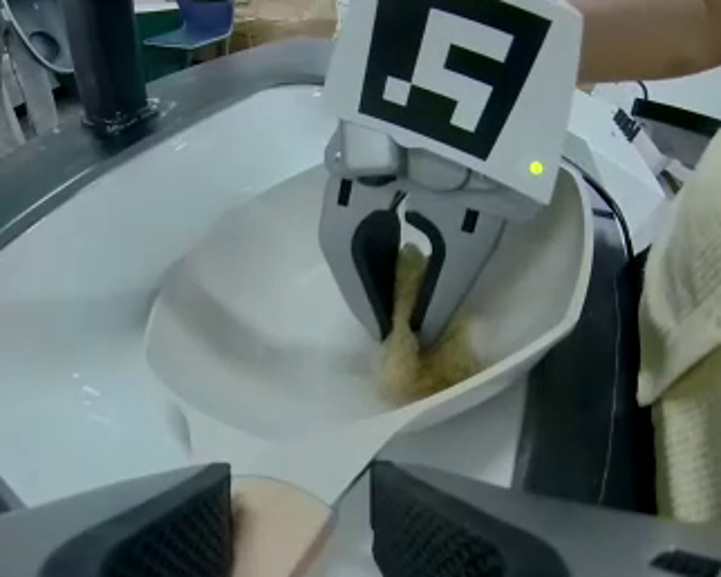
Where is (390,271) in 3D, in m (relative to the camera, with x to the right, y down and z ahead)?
(0.019, -0.011, 0.215)

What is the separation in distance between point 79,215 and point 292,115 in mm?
257

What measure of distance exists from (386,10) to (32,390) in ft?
0.782

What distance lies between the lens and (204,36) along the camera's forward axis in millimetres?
1611

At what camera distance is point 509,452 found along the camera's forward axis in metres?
0.143

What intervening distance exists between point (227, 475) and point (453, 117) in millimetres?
136

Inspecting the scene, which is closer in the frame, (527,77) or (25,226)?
(527,77)

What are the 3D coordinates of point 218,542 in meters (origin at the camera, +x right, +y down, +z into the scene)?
(-0.039, 0.076, 0.079)

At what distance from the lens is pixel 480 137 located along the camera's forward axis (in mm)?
113

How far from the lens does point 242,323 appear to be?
293mm

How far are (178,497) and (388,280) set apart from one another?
0.170m

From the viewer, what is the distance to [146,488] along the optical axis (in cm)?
6.3

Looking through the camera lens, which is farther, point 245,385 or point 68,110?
point 68,110

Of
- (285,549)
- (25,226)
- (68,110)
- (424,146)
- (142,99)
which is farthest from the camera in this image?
(68,110)

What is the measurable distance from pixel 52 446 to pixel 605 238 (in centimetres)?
42.9

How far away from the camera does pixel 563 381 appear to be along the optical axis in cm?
16.9

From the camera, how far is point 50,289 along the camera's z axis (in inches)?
6.58

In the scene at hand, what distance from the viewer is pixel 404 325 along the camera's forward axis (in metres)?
0.208

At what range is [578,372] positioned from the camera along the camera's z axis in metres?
0.175

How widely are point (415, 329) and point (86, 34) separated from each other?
29.9 cm

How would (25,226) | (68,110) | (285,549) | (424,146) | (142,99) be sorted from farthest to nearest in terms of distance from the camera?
(68,110), (142,99), (25,226), (424,146), (285,549)

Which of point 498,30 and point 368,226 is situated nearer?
point 498,30

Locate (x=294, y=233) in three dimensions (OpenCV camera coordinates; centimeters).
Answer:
(-6.8, -5.8, 34.7)
